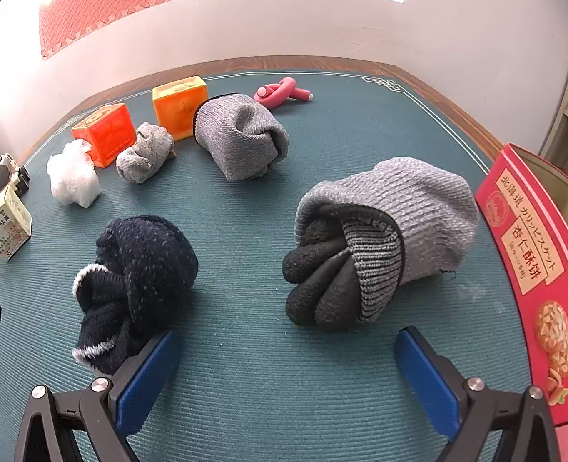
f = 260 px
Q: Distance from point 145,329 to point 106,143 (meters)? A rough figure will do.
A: They're about 0.22 meters apart.
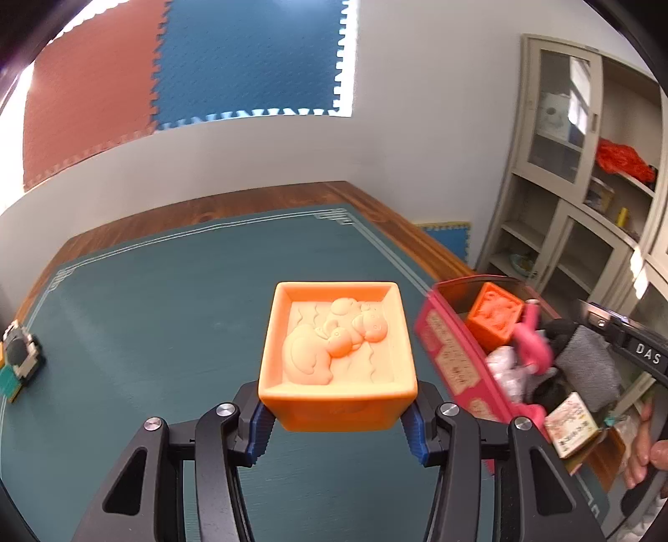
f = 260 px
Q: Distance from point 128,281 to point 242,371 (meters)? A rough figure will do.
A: They're about 0.29 meters apart.
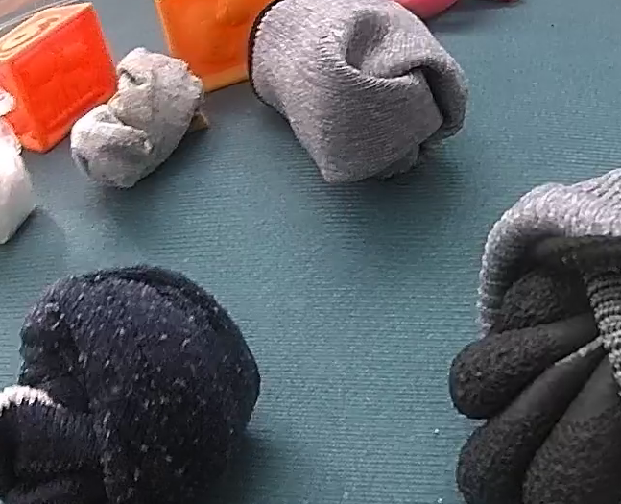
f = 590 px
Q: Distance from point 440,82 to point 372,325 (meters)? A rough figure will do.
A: They're about 0.07 meters apart.
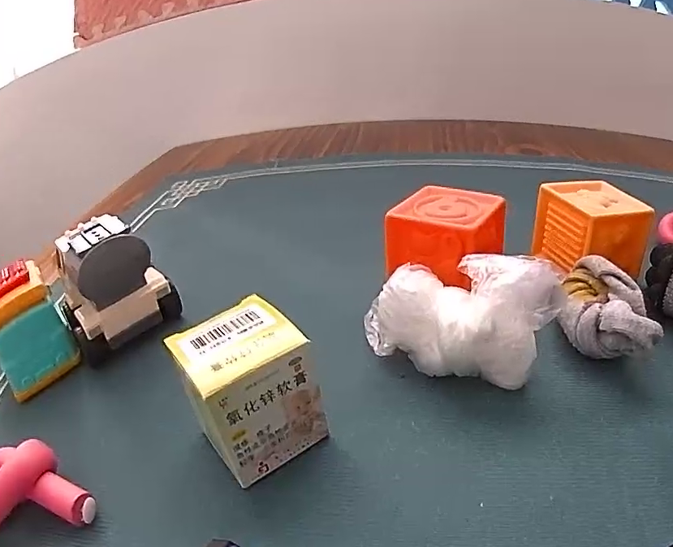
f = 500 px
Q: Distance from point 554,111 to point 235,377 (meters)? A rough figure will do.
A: They're about 0.74 meters apart.
